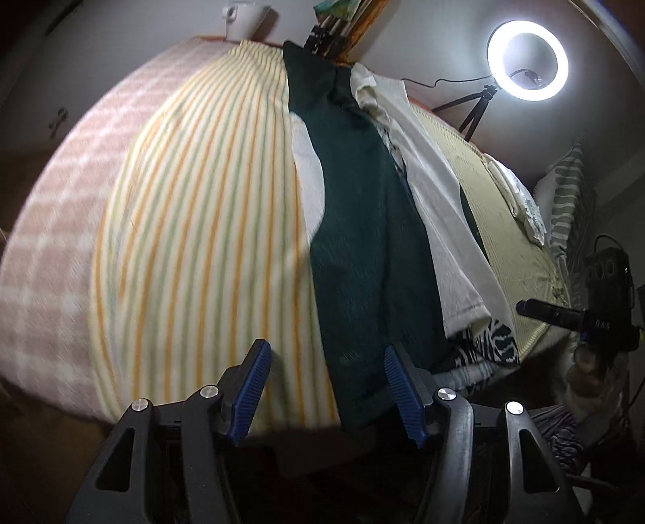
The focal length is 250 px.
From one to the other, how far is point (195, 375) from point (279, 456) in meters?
0.059

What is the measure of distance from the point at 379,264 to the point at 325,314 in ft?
0.179

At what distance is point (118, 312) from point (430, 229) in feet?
0.800

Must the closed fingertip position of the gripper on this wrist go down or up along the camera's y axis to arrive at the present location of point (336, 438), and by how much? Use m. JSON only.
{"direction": "down", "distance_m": 0.052}

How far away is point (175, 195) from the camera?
129 mm

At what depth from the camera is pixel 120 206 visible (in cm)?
11.0

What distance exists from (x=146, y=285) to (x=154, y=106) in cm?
19.0

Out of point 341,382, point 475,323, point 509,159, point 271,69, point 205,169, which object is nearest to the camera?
point 341,382

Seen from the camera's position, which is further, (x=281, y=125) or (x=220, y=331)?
(x=281, y=125)

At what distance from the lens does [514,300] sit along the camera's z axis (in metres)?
0.266

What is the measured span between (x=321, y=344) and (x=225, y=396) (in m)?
0.068

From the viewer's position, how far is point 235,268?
0.421 feet

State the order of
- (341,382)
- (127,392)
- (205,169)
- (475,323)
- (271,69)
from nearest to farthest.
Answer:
(127,392)
(341,382)
(205,169)
(475,323)
(271,69)

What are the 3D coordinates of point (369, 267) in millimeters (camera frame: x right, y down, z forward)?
(29, -7, 160)

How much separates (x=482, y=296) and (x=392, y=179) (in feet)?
0.482

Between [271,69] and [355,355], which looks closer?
[355,355]

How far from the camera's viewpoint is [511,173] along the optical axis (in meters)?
0.499

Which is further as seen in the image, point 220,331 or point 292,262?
point 292,262

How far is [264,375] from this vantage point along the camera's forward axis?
0.100 metres

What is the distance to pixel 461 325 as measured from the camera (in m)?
0.167

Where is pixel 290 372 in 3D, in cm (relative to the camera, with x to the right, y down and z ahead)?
(-1.7, 4.8, 11.9)

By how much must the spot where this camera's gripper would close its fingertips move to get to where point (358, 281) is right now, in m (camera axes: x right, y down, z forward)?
(0.021, -0.033, 0.022)

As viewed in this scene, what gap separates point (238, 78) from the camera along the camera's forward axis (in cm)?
21.0

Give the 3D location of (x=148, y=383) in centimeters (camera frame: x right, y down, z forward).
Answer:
(-8.3, 4.9, 8.7)

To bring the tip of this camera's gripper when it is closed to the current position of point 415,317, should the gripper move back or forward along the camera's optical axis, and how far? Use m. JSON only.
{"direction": "forward", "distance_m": 0.031}

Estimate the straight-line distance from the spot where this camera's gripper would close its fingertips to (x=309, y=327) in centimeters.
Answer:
1.1

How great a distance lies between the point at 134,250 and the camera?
0.350 ft
